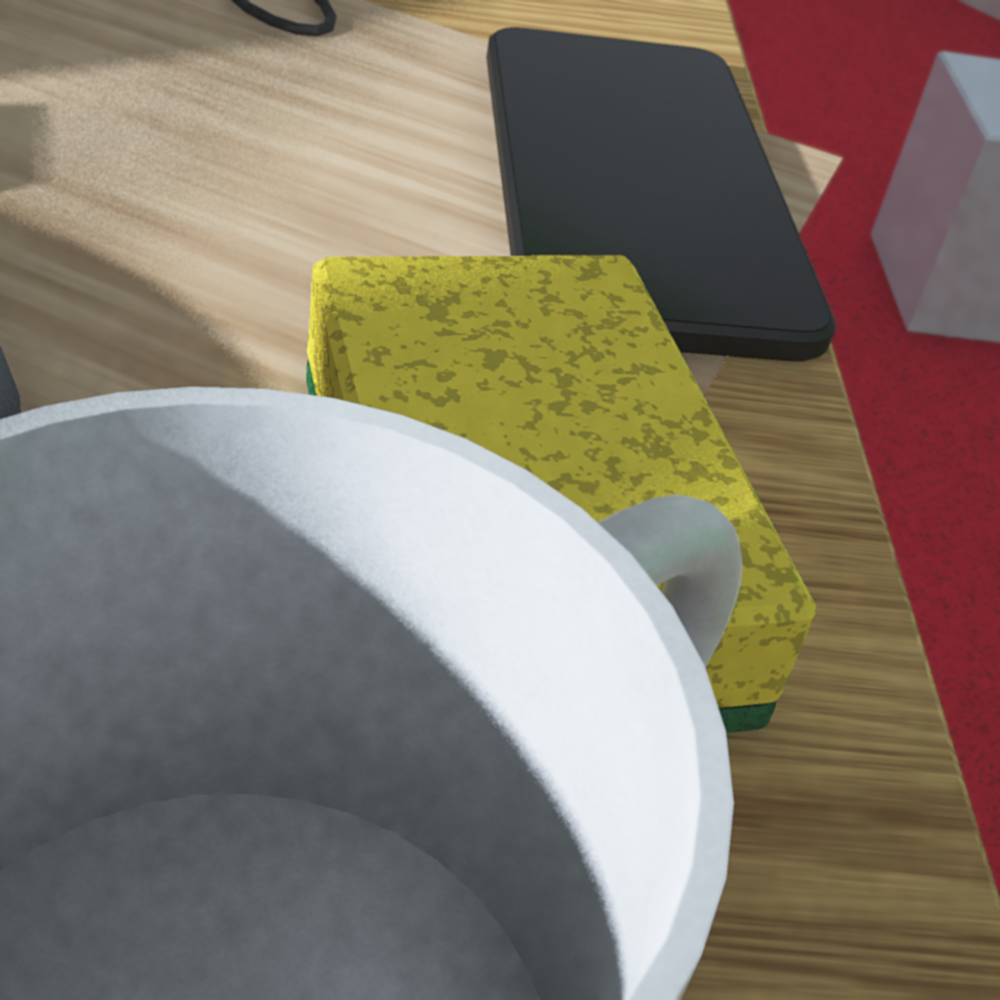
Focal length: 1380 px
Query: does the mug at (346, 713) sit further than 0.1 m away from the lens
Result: yes
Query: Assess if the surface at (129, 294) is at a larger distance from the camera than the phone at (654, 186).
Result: no
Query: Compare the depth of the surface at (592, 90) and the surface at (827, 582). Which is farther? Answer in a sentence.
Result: Looking at the surface at (592, 90) and the surface at (827, 582), the one further back is the surface at (592, 90).
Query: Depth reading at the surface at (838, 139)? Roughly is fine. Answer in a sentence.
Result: From where the picture was taken, the surface at (838, 139) is about 2.12 m away.
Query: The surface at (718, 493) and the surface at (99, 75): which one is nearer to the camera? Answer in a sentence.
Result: Depth-wise, of the surface at (718, 493) and the surface at (99, 75), the nearer is the surface at (718, 493).
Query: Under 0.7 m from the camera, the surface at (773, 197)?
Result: yes
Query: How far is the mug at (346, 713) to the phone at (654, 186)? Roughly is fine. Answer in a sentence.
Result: In the real scene, the mug at (346, 713) and the phone at (654, 186) are separated by 0.20 m, point to point.
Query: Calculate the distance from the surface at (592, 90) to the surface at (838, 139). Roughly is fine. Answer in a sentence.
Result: Taking depth into account, the surface at (592, 90) and the surface at (838, 139) are 1.86 m apart.
